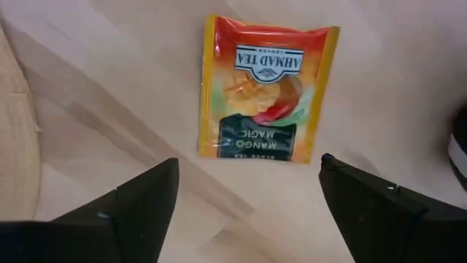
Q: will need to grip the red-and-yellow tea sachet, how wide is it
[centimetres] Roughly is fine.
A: 6
